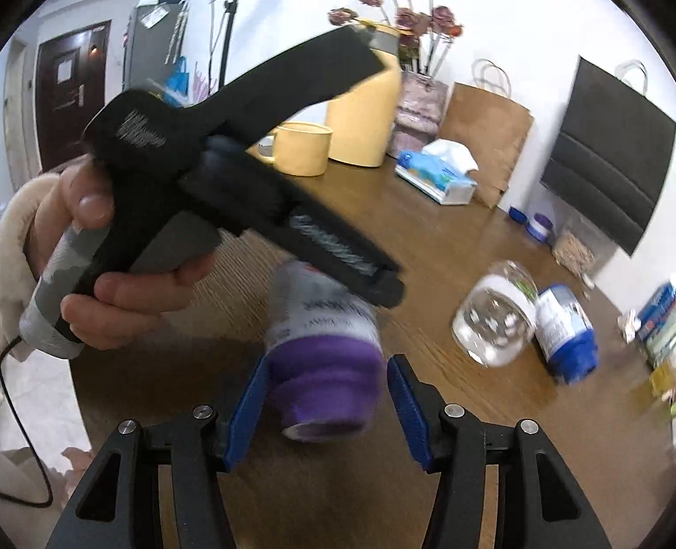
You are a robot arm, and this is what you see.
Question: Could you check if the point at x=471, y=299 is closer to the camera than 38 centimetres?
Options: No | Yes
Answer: Yes

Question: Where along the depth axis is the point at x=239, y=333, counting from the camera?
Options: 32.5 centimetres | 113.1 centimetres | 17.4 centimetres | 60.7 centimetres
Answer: 17.4 centimetres

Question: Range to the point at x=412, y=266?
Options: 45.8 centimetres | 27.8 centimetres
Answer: 27.8 centimetres

